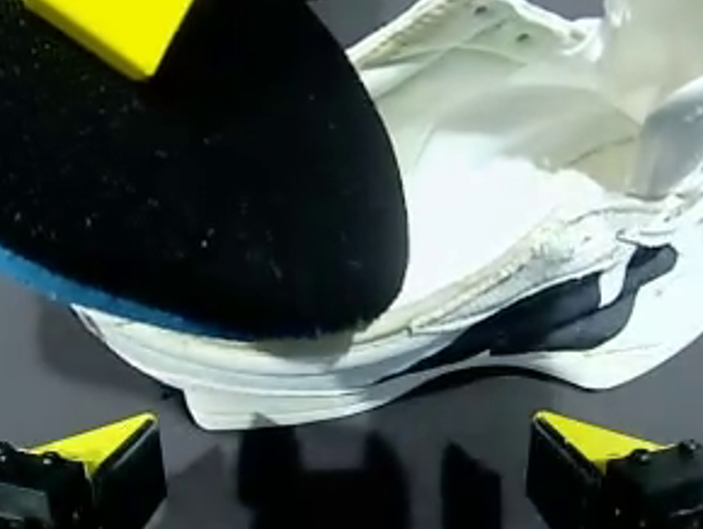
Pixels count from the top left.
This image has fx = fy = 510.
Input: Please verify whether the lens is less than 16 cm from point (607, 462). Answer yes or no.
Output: Yes.
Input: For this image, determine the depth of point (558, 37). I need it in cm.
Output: About 11.7 cm.
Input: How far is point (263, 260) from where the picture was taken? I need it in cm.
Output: About 7.2 cm.
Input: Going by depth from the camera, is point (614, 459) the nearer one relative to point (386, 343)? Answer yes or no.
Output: Yes.
